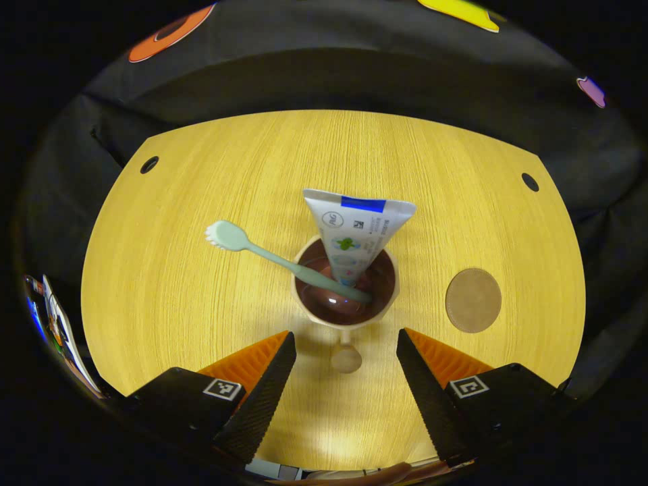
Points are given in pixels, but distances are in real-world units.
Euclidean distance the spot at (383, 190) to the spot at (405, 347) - 257 mm
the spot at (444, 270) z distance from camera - 261 mm
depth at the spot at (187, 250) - 293 mm
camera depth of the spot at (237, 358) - 104 mm
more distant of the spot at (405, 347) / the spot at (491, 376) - the spot at (405, 347)
